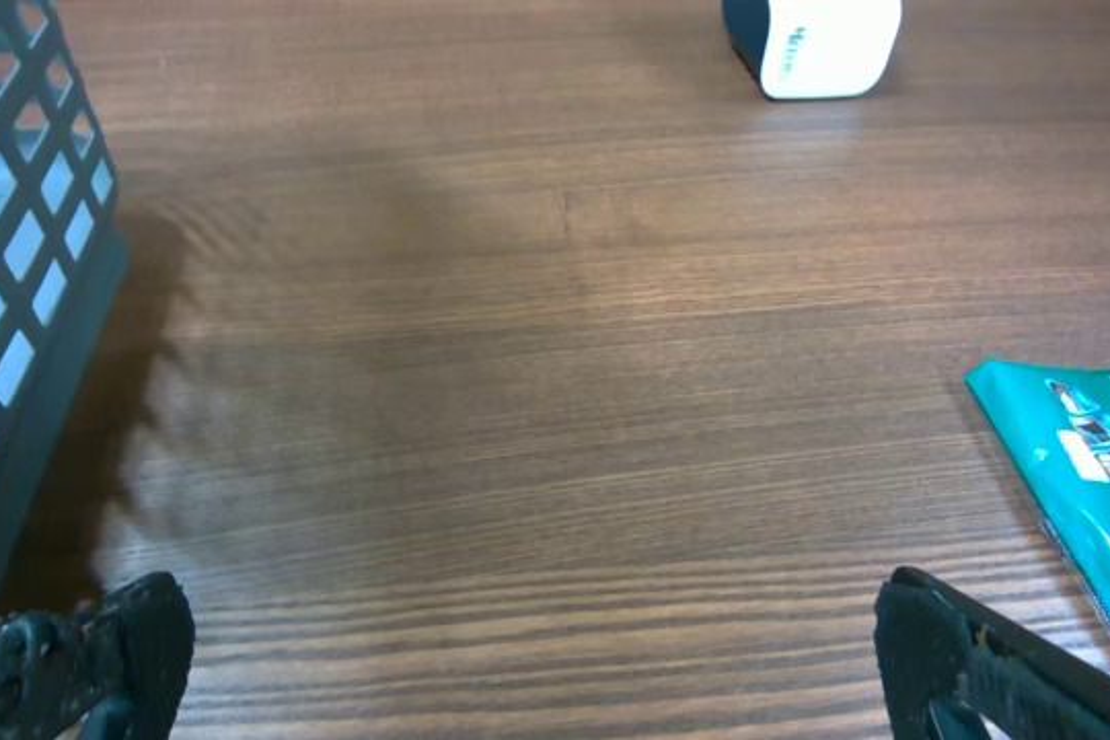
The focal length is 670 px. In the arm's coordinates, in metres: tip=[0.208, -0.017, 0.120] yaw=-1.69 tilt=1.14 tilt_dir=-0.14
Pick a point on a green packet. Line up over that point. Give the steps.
Green packet: at (1094, 424)
Going straight down, the gripper lands: below the picture
Offset right in the picture ≈ 0.230 m
Offset up in the picture ≈ 0.117 m
Picture right, in the arm's axes = (cos(yaw), sin(yaw)) = (cos(-1.69), sin(-1.69)) = (-0.119, -0.993)
Picture up, in the arm's axes = (-sin(yaw), cos(yaw)) = (0.993, -0.119)
Move = offset right * picture right + offset up * picture up = 0.230 * (-0.119, -0.993) + 0.117 * (0.993, -0.119) = (0.089, -0.242) m
Goal = tip + move = (0.208, -0.017) + (0.089, -0.242) = (0.297, -0.259) m
Distance to move = sqrt(0.089^2 + (-0.242)^2) = 0.258 m
Lined up before the move (within 0.02 m)? 0.258 >= 0.02, so no
